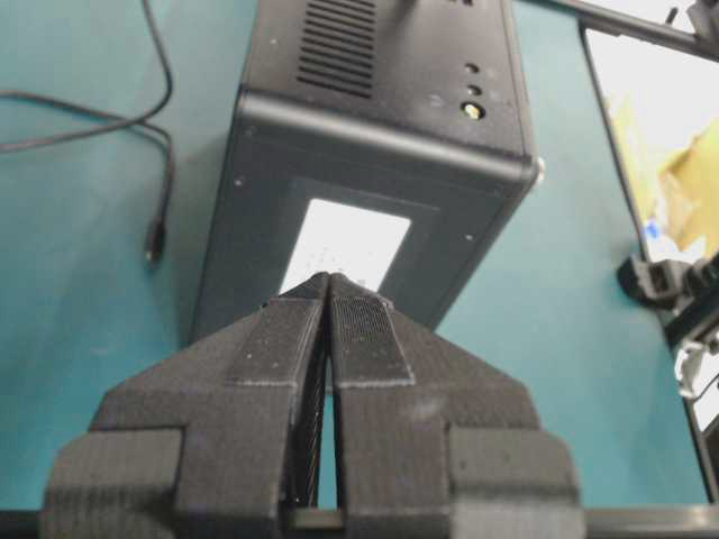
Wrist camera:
Can you estimate how far the PC box seen at [382, 135] is from the point at [509, 20]? Use a full sentence. Measured point to point, the point at [509, 20] and the PC box seen at [382, 135] are 11.3 centimeters apart.
Can you estimate how far the point at [85, 512] is from the point at [595, 81]? Use a full sentence. Measured point to point, the point at [595, 81] and the point at [85, 512] are 72.2 centimeters apart.
Can you estimate how far the point at [400, 409] is from the point at [525, 190]? Use a full sentence. Measured point to point, the point at [525, 190] and the point at [400, 409] are 21.2 centimeters apart.
Can you estimate how far the point at [699, 213] is from the point at [430, 33]? Use a full sentence. Measured point to point, the point at [430, 33] and the point at [699, 213] are 153.9 centimeters apart.
